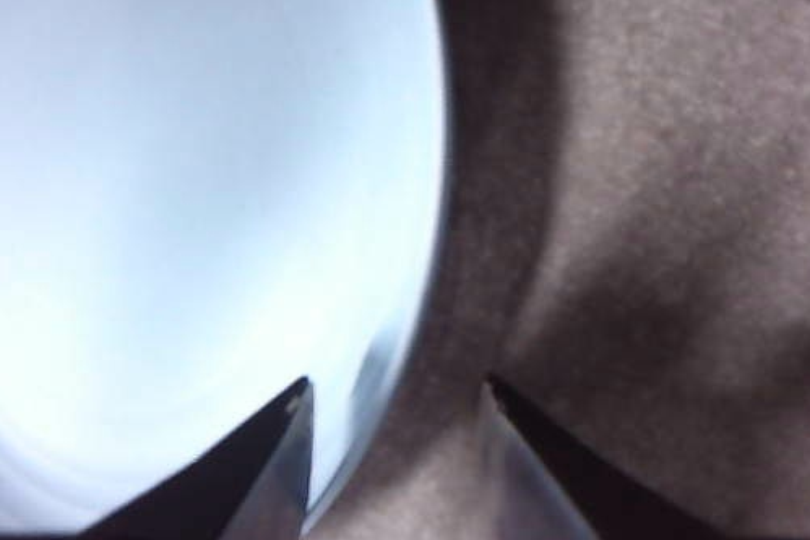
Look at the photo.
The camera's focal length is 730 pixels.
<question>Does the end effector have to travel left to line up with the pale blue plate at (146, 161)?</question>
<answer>Yes</answer>
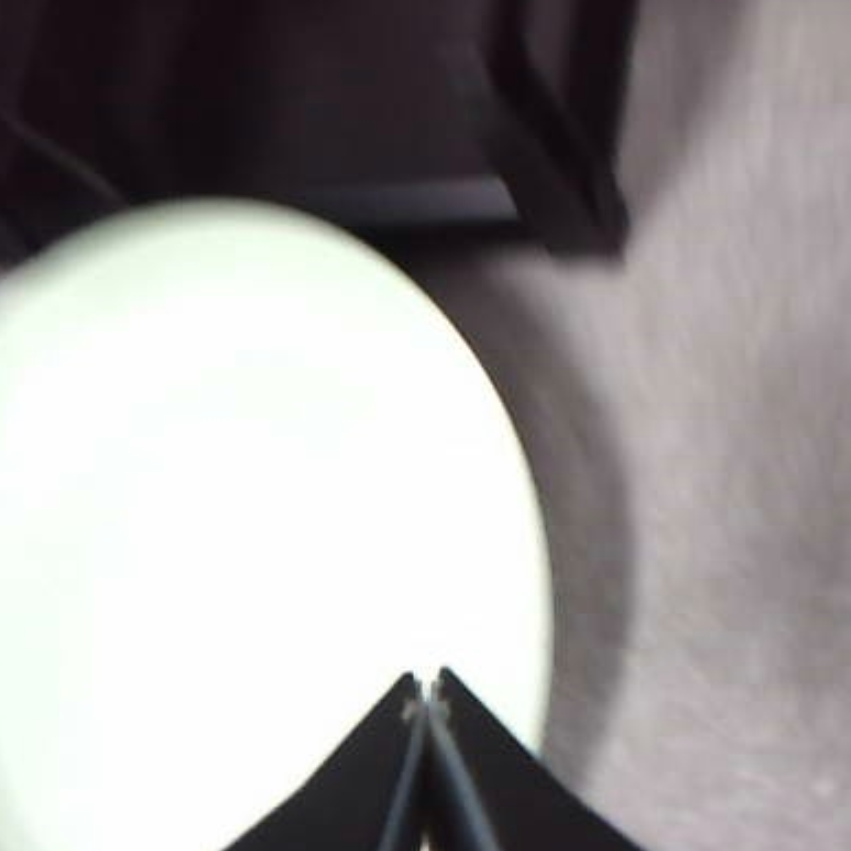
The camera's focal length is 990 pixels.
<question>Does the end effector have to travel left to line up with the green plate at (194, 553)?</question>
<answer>Yes</answer>
